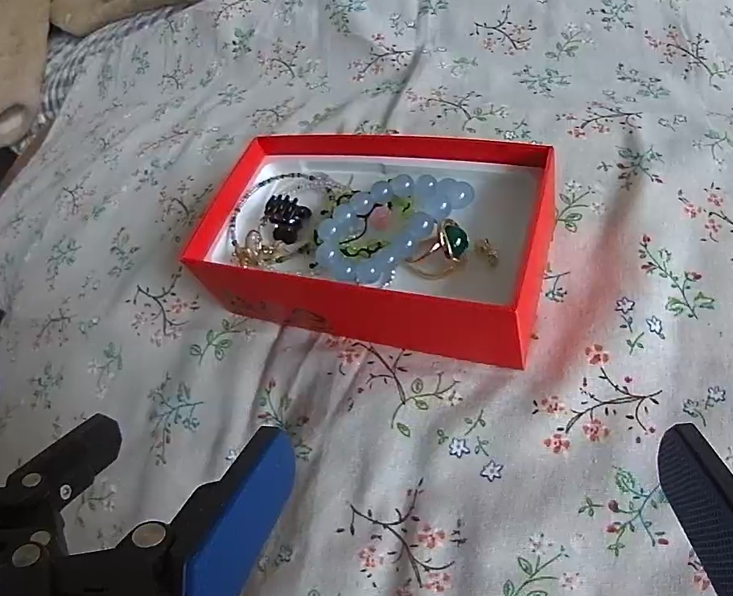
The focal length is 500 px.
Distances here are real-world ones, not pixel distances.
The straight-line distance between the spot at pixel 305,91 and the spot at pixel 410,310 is 306 millimeters.
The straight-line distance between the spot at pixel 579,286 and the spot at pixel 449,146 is 99 millimeters.
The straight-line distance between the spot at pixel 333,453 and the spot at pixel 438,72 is 302 millimeters.
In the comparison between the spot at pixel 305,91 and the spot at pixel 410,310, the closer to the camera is the spot at pixel 410,310.
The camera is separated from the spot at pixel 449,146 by 240 millimeters.
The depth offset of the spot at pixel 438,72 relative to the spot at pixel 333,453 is 145 millimeters.
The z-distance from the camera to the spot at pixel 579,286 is 239 millimeters.
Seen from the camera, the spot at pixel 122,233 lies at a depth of 373 millimeters.
